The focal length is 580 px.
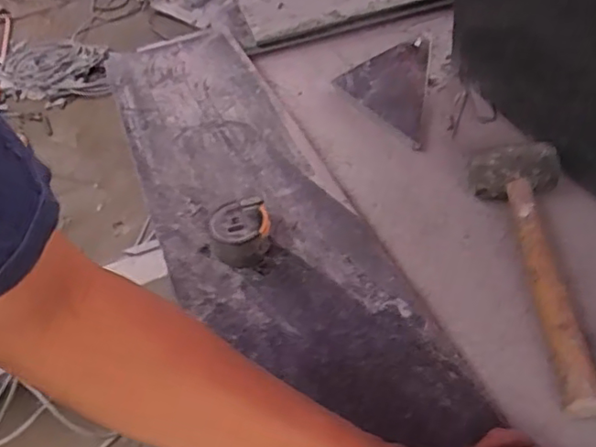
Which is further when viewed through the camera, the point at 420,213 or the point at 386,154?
the point at 386,154

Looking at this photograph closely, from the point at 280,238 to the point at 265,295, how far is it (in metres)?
0.085

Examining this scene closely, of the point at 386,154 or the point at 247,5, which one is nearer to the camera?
the point at 386,154

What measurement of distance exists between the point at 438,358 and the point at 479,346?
58 millimetres

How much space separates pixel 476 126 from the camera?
80.3 centimetres

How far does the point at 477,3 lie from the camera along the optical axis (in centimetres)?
99.0

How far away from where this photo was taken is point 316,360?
55.0 cm

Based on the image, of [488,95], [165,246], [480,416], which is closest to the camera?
[480,416]

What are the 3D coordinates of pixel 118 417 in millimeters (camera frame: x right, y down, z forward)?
(-107, 116, 355)

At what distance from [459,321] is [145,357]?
1.140 ft

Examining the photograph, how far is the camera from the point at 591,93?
0.637 metres

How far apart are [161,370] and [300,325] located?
0.240m

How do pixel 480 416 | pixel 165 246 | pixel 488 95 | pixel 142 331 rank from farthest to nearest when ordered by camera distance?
pixel 488 95
pixel 165 246
pixel 480 416
pixel 142 331

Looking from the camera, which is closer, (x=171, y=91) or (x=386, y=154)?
(x=386, y=154)

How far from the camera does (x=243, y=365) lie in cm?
38.0

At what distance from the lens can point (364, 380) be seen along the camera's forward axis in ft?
1.721

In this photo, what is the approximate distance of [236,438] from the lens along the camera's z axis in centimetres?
37.4

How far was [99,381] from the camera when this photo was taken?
34.5 cm

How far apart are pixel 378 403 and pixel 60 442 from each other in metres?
1.078

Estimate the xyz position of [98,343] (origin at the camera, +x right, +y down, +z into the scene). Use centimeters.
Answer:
(-11.5, 6.9, 34.3)

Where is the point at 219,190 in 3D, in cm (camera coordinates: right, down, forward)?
(-9.9, -4.2, 74.5)

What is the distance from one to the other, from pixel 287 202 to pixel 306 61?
1.356ft

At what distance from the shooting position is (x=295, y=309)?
589 millimetres
